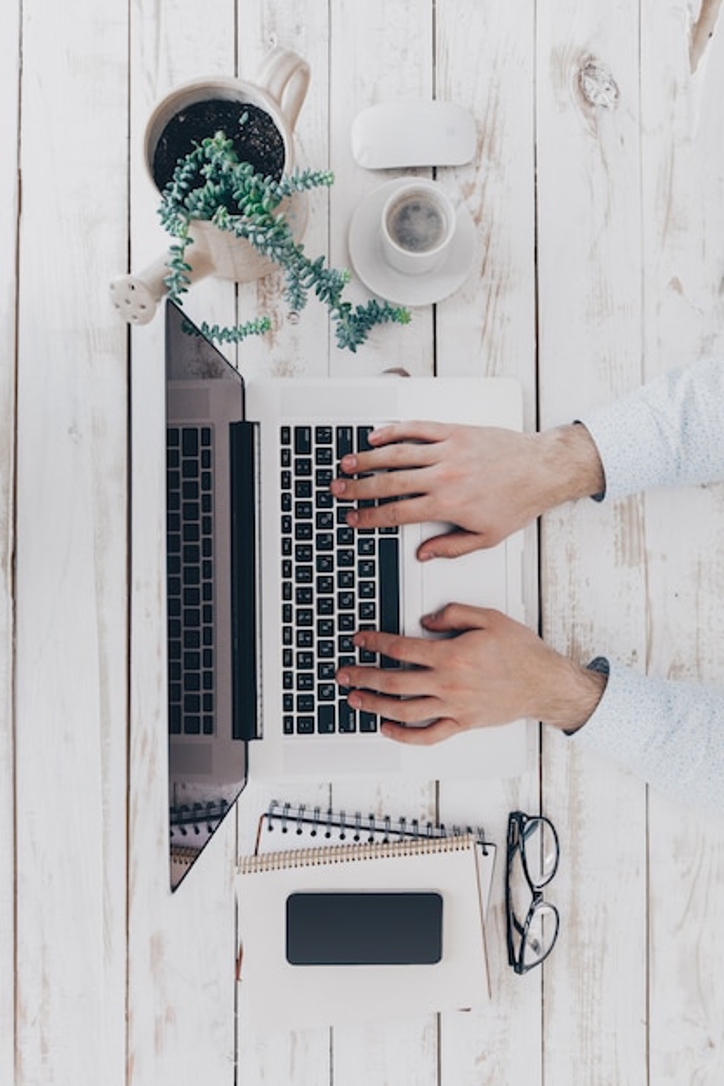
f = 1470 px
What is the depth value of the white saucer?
133 centimeters

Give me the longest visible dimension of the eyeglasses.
14 centimeters

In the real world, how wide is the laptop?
35 centimeters

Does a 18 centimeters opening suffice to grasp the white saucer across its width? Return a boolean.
True

